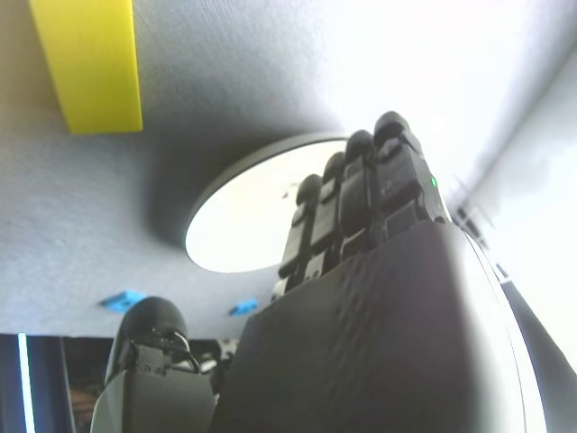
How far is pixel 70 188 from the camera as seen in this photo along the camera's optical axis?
6.37 inches

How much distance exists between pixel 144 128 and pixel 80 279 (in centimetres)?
16.1

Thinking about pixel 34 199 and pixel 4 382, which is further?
pixel 4 382

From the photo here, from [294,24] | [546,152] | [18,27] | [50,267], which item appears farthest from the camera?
[546,152]

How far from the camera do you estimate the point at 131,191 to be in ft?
0.61

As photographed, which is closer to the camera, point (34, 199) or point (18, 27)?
point (18, 27)

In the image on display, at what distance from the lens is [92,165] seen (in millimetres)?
157

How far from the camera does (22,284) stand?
0.21m

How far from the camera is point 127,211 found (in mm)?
200

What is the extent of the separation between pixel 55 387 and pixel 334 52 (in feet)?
2.05

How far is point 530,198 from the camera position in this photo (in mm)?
449

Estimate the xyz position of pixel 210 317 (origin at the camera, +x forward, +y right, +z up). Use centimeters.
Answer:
(49.9, -16.5, -14.6)

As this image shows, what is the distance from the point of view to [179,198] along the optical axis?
214 millimetres

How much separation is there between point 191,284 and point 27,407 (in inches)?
13.25

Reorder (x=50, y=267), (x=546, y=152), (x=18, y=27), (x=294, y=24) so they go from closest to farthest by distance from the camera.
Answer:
(x=18, y=27)
(x=294, y=24)
(x=50, y=267)
(x=546, y=152)

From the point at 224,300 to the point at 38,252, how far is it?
0.29m

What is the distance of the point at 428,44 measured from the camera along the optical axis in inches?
7.93

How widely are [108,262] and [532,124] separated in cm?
50.3

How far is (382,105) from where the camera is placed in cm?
23.1

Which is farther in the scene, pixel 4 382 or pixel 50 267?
pixel 4 382

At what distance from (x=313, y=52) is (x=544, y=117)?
35.4 cm

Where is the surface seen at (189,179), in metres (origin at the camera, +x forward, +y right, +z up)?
(0.202, -0.081, 0.035)

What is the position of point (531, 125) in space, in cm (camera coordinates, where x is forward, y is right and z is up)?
(38.6, 29.3, 13.7)
